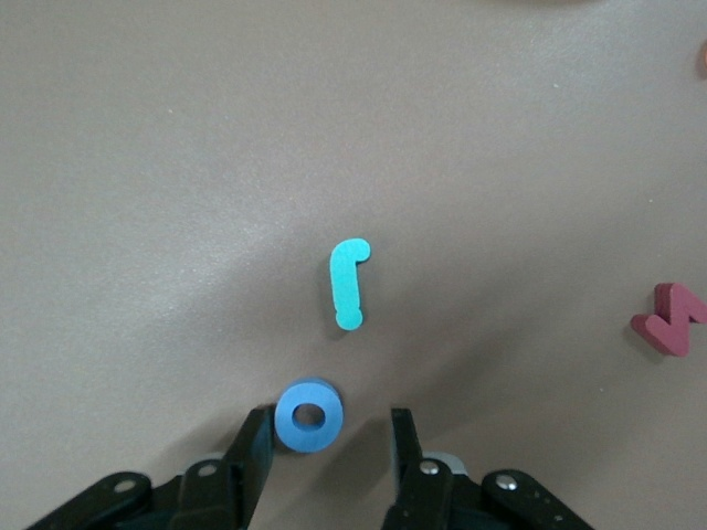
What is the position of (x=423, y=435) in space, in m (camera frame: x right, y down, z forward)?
(0.026, 0.064, 0.165)

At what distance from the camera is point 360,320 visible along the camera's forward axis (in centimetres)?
15.5

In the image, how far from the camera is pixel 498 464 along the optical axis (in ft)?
0.551

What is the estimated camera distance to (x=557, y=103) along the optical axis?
175 mm

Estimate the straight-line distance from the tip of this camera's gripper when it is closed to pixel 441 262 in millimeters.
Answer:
78

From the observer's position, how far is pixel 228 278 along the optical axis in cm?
15.7

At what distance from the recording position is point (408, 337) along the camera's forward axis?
0.541 feet

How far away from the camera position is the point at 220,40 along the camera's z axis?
160 mm

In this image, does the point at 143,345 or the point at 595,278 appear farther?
the point at 595,278

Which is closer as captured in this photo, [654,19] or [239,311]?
[239,311]

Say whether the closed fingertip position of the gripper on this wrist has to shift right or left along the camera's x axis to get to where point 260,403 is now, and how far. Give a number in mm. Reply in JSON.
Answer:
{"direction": "left", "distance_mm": 25}

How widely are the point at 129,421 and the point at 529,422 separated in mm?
152

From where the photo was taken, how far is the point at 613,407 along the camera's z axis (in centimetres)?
17.5

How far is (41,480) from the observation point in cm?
14.8

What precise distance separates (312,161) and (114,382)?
10.8 centimetres

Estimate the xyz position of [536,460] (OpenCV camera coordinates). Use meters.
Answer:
(0.072, 0.076, 0.170)

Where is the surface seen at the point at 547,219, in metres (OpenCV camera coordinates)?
(0.077, -0.021, 0.173)

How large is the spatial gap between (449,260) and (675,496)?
13.8 centimetres

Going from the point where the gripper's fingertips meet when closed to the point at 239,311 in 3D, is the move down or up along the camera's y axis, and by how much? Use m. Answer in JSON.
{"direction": "up", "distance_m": 0.047}

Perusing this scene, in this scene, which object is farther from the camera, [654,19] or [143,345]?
[654,19]

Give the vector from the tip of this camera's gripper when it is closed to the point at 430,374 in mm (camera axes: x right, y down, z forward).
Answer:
(39, -22, 1)

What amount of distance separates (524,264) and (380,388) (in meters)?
0.075

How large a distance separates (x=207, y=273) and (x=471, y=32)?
14.1 cm

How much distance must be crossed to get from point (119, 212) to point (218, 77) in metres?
0.062

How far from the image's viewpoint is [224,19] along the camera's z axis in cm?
16.0
